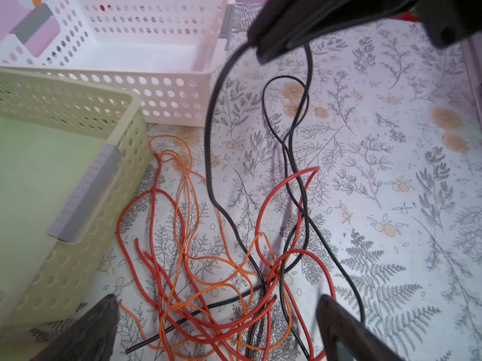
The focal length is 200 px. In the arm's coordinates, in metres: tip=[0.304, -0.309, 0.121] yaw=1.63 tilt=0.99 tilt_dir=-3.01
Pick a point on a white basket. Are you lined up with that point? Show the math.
White basket: at (149, 48)
Going straight down, the gripper lands at: (229, 309)
Error right in the image ≈ -0.135 m
Error up in the image ≈ 0.408 m
Image right, in the arm's axes = (cos(yaw), sin(yaw)) = (cos(1.63), sin(1.63)) = (-0.059, 0.998)
Image up, in the arm's axes = (-sin(yaw), cos(yaw)) = (-0.998, -0.059)
Move = error right * image right + error up * image up = -0.135 * (-0.059, 0.998) + 0.408 * (-0.998, -0.059) = (-0.399, -0.159) m
New position = tip + move = (0.304, -0.309) + (-0.399, -0.159) = (-0.095, -0.468) m
Length of the move = sqrt((-0.399)^2 + (-0.159)^2) = 0.430 m
Lined up (within 0.02 m)? 0.430 >= 0.02, so no
